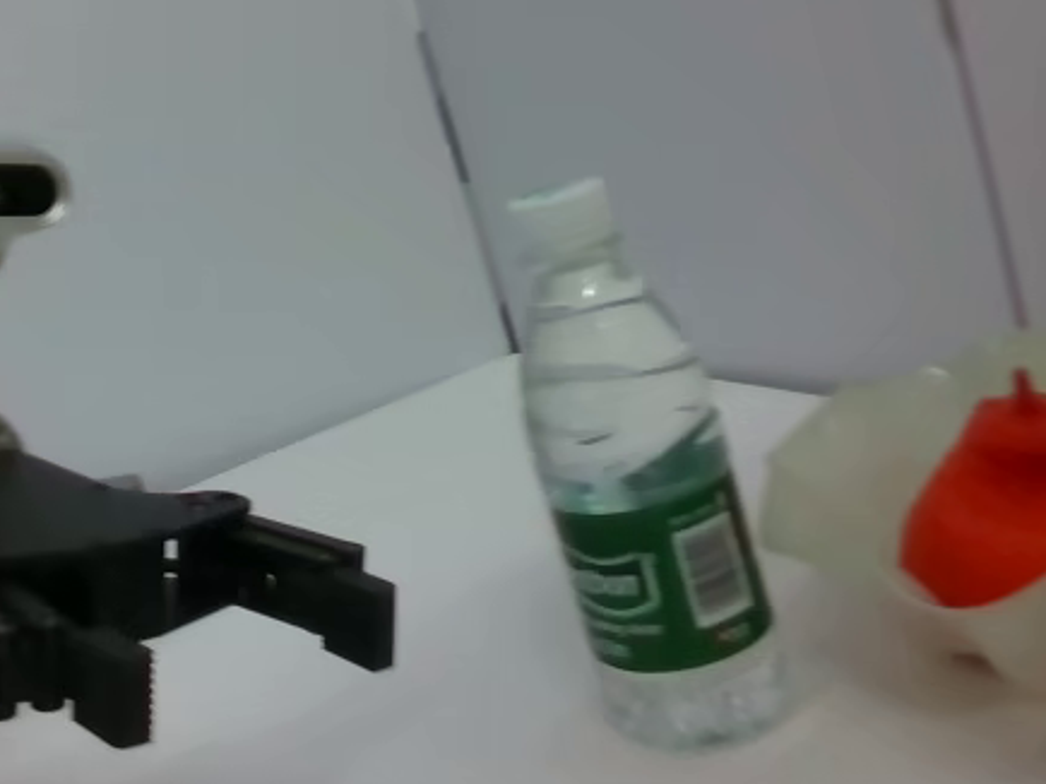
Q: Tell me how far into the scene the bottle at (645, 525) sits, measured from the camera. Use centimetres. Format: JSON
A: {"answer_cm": 43.9}
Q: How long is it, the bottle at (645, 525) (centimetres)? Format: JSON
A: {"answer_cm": 17.8}
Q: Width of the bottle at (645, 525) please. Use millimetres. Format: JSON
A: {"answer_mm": 57}
